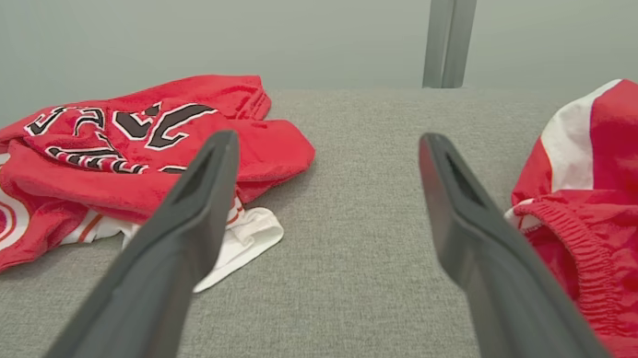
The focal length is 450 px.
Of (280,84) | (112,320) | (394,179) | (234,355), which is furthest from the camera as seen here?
(280,84)

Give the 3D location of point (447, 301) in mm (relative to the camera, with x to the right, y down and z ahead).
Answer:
(72, 68, 263)

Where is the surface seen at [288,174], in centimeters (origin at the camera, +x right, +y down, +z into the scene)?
(-2.2, -0.4, 31.7)

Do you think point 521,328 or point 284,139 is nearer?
point 521,328

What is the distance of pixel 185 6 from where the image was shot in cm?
73.5

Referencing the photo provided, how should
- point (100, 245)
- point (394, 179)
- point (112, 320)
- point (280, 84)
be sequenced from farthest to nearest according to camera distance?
point (280, 84) → point (394, 179) → point (100, 245) → point (112, 320)

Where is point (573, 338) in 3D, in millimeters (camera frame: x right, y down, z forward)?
(35, 22, 65)

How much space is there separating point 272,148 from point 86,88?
629mm

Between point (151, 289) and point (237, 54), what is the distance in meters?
0.76

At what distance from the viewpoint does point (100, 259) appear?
0.958 ft

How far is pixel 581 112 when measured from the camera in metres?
0.30

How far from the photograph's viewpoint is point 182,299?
78mm

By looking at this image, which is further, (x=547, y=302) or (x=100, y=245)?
(x=100, y=245)

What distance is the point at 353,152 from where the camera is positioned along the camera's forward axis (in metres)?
0.38

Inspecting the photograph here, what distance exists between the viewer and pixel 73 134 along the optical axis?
33.5 cm

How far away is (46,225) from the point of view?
28.4 cm

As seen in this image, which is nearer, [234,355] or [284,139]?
[234,355]

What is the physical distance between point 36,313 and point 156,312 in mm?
245

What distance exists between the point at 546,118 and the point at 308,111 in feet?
0.76

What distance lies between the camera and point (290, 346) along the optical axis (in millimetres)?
244

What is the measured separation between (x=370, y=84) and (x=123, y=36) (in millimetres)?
450

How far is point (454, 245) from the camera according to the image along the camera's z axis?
0.286ft

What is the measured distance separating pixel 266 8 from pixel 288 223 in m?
0.54
